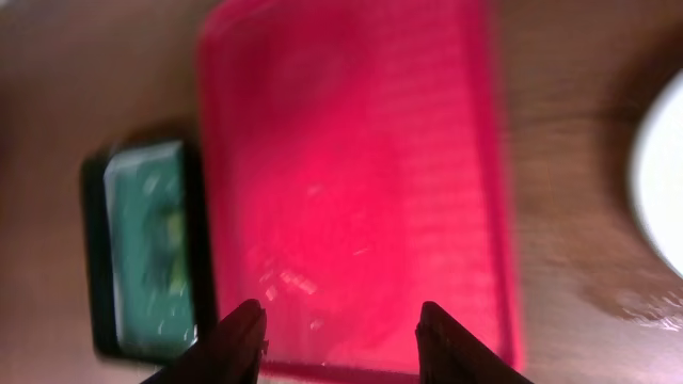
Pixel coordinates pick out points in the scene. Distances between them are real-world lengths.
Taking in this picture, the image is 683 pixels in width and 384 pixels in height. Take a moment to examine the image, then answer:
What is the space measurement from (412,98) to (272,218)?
0.189 m

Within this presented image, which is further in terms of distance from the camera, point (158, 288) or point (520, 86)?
point (158, 288)

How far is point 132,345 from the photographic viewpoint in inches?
18.40

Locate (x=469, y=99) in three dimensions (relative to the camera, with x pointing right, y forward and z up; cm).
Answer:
(11.1, 29.3, 7.7)

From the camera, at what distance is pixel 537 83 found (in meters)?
0.273

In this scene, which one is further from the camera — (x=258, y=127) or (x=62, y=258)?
(x=62, y=258)

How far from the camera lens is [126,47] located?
1.585 ft

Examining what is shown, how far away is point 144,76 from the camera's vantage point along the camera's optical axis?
1.533 feet

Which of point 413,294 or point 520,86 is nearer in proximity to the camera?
point 520,86

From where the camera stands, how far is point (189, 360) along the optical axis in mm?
62

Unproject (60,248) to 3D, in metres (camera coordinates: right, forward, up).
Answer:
(-0.445, 0.548, -0.092)

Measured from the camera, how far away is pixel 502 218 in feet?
0.924

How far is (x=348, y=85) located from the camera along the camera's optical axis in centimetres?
33.9

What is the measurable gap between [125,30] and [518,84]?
0.511 m

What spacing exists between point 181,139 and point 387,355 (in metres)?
0.344

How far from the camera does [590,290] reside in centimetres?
25.8

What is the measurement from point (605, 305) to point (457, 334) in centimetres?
25.7

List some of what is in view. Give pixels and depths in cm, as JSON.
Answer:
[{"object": "plates", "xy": [665, 175], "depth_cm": 23.9}]
